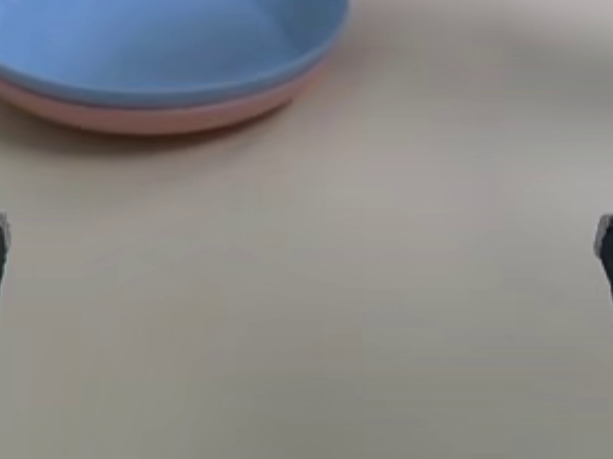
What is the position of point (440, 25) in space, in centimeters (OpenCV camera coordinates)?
(7.0, -10.8, 45.4)

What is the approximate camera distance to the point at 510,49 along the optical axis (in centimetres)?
44.0

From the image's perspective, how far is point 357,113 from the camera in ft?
1.260

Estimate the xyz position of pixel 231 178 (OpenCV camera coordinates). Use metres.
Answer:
(-0.029, -0.020, 0.340)

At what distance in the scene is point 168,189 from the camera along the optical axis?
332 mm

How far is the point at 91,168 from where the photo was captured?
0.336 m

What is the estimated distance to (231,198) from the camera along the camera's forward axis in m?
0.331

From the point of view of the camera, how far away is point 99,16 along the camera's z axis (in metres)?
0.414

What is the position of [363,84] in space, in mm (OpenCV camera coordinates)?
(27, -68, 402)

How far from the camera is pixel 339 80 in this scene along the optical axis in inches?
15.90

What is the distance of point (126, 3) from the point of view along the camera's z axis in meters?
0.426

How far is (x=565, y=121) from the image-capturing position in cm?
39.4
